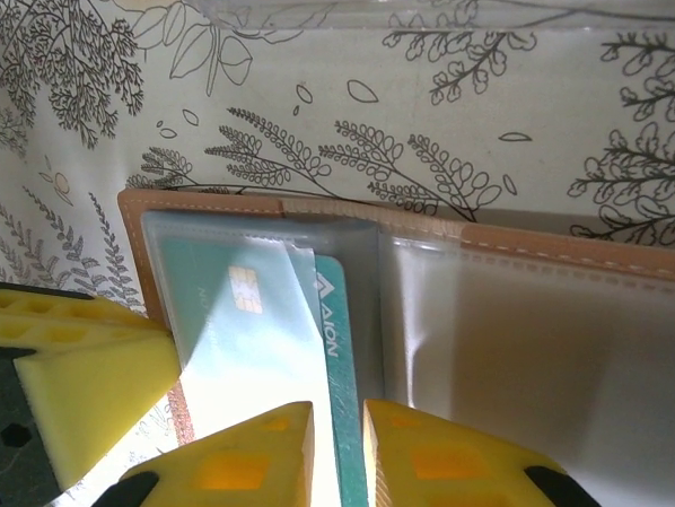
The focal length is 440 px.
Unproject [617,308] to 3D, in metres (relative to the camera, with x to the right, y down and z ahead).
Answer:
(0.046, 0.009, 0.071)

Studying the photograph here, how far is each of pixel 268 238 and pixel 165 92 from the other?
0.052 meters

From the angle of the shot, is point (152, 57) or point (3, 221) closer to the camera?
point (152, 57)

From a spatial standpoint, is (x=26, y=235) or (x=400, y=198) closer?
(x=400, y=198)

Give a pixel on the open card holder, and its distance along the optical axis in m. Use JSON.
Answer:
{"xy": [533, 253], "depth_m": 0.075}

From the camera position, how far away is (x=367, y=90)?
3.28 inches

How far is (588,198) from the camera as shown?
71 mm

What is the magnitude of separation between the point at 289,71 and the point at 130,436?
0.183m

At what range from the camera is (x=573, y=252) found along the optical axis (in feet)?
0.238

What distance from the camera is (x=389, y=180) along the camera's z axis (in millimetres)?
88

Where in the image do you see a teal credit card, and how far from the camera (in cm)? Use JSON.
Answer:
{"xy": [332, 322], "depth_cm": 8.9}

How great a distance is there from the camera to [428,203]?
0.085 m

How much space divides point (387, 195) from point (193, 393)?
0.284 ft

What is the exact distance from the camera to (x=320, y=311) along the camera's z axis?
8.9cm

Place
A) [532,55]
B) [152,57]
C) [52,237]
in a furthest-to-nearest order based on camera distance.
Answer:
[52,237] → [152,57] → [532,55]

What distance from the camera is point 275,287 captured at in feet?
0.306

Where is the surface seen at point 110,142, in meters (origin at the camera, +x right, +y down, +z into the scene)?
(-0.067, -0.033, 0.128)

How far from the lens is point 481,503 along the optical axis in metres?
0.058

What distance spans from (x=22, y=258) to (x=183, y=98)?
0.437 ft
